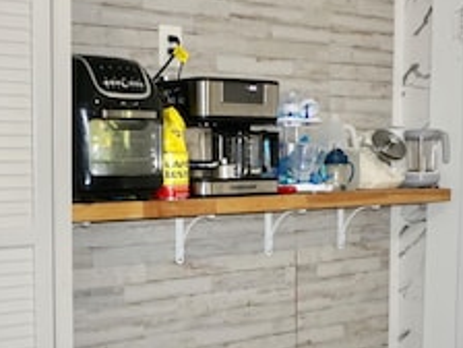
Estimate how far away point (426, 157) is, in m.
3.338
